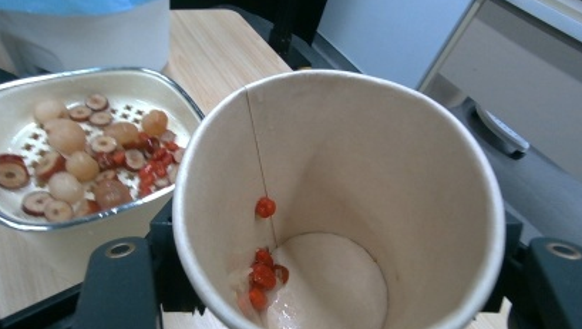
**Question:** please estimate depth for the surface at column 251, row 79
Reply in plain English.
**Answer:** In camera coordinates, the surface at column 251, row 79 has a depth of 20.6 inches.

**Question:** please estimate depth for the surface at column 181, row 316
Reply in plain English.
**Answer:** In camera coordinates, the surface at column 181, row 316 has a depth of 10.5 inches.

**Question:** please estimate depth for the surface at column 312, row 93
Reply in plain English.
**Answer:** In camera coordinates, the surface at column 312, row 93 has a depth of 3.9 inches.

